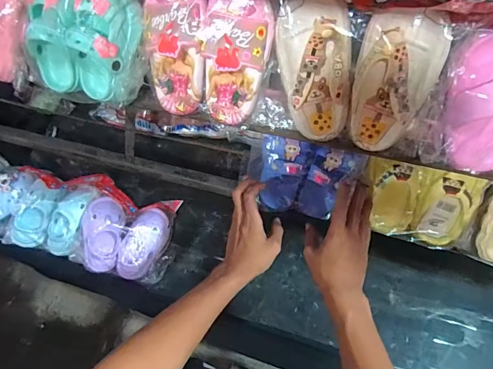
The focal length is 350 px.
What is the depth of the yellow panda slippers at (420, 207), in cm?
60.4
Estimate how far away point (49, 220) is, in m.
0.801
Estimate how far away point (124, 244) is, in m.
0.758
